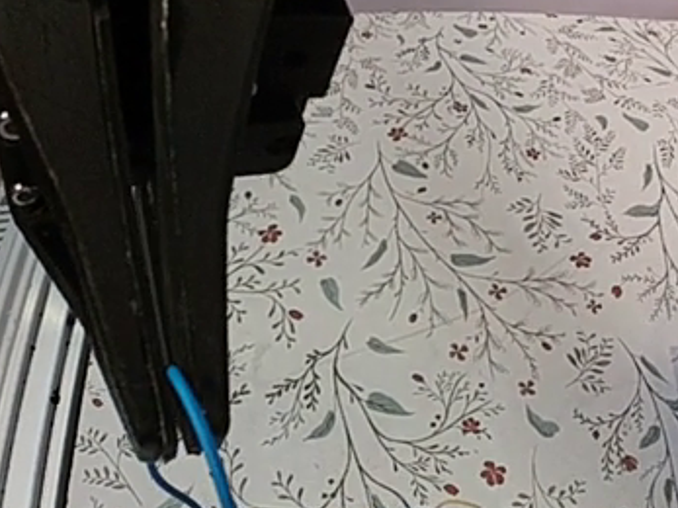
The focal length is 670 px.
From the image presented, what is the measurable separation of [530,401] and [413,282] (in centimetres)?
12.7

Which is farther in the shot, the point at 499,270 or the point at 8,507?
the point at 499,270

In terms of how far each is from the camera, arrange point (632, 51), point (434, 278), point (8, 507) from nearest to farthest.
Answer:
point (8, 507)
point (434, 278)
point (632, 51)

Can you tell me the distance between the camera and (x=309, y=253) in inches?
20.45

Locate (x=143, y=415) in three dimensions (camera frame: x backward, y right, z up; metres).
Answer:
(-0.091, -0.028, -0.023)

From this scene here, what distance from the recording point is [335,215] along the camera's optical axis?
1.786 feet

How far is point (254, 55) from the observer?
10.5 cm

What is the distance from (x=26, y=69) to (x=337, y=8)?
3.04 inches

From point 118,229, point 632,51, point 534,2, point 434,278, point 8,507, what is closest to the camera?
point 118,229

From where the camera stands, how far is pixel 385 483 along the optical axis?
0.40 meters

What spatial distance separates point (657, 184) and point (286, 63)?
51.2 centimetres

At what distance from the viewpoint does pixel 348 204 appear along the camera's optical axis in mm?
554

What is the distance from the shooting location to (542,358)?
0.45 meters

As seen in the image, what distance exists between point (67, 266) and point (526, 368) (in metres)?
0.38

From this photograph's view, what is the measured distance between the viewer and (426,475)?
399mm

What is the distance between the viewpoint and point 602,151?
0.59 meters

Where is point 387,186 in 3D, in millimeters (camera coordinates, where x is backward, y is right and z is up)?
(-566, 42, 57)

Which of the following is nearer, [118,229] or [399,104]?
[118,229]

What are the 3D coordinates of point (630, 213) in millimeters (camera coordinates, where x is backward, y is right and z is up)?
(-539, 252, 36)

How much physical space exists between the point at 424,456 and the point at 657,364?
187 millimetres

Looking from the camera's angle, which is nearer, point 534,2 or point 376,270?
point 376,270

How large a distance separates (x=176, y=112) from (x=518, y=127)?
1.843 ft

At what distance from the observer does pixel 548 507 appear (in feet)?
1.25
